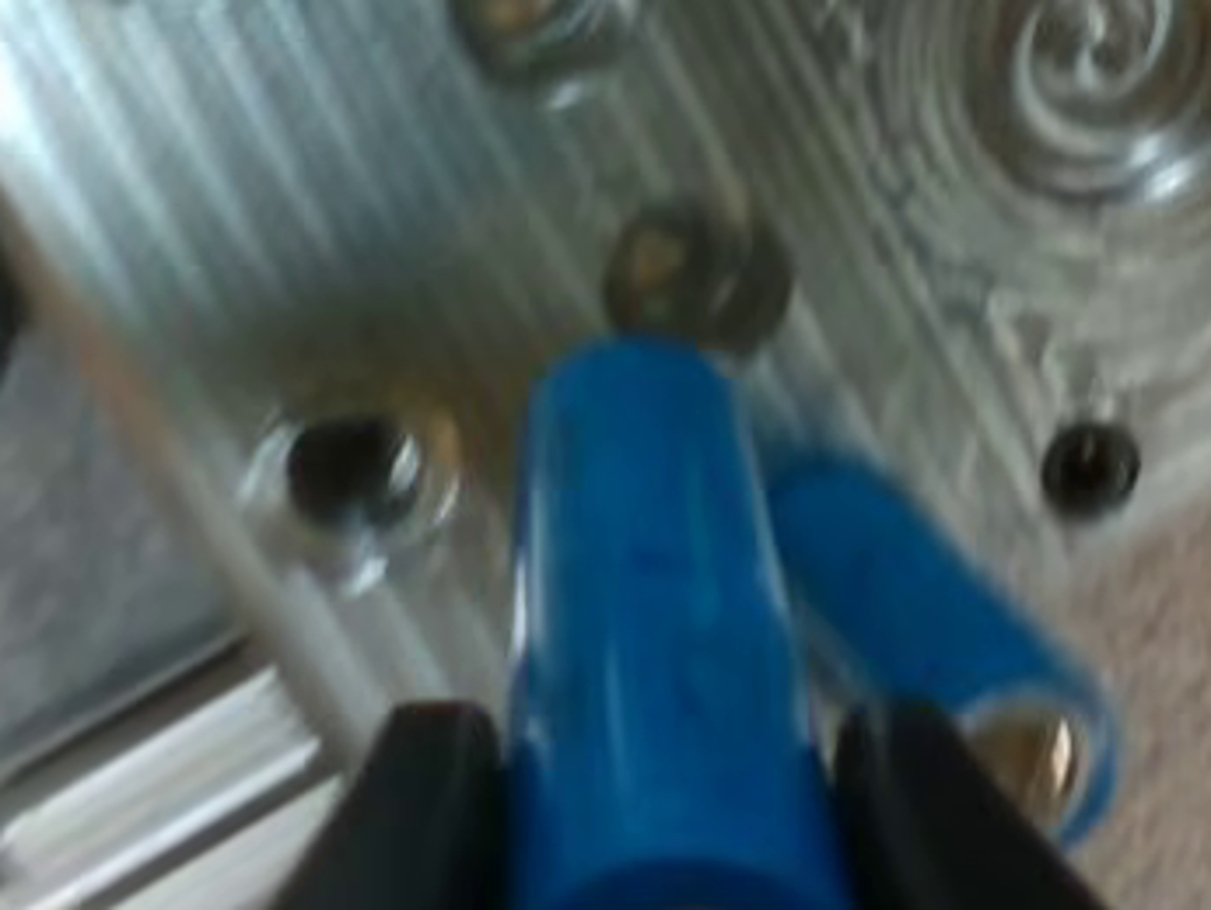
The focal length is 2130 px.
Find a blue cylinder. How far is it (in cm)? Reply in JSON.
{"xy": [663, 803], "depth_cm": 9.3}
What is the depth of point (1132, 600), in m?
0.281
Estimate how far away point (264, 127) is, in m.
0.191
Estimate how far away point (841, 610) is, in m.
0.186
